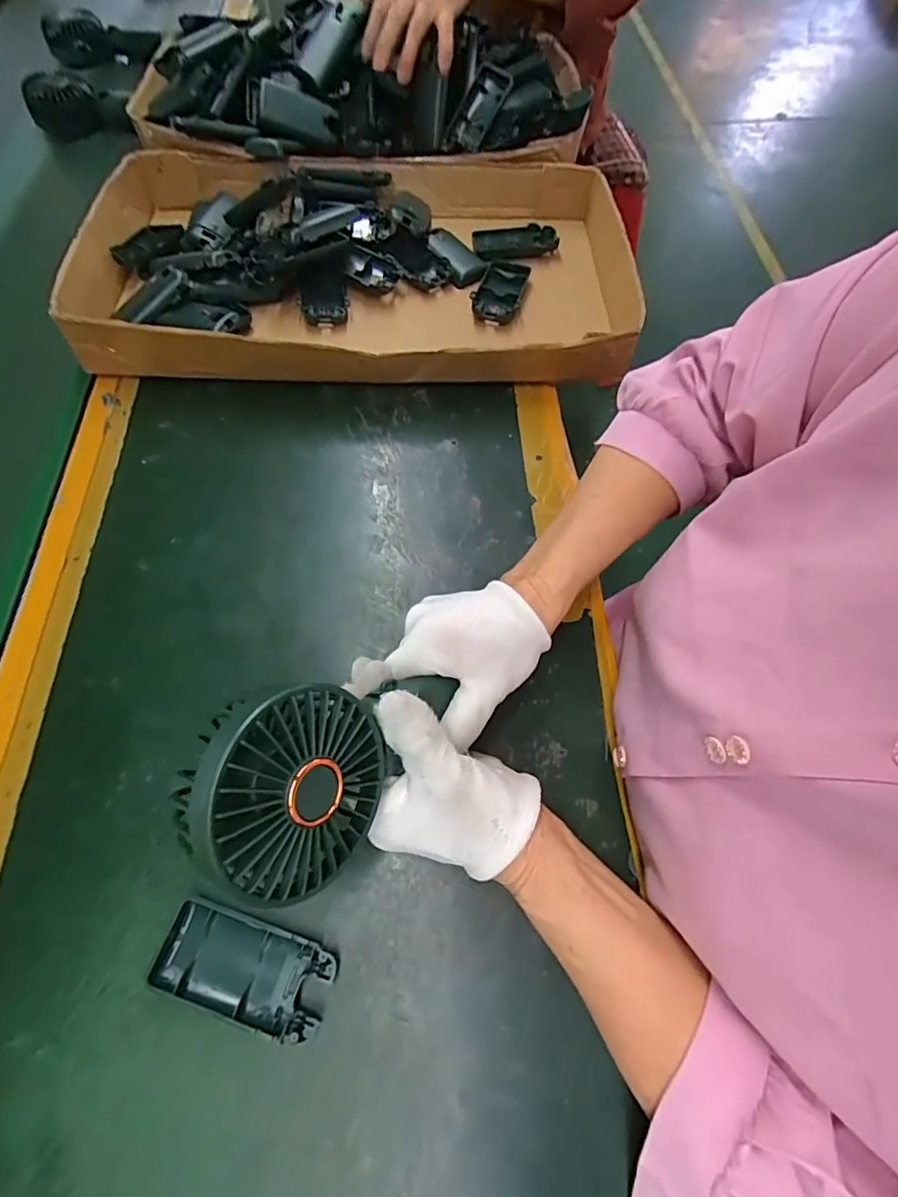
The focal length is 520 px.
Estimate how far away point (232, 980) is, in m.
0.273
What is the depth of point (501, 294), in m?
0.542
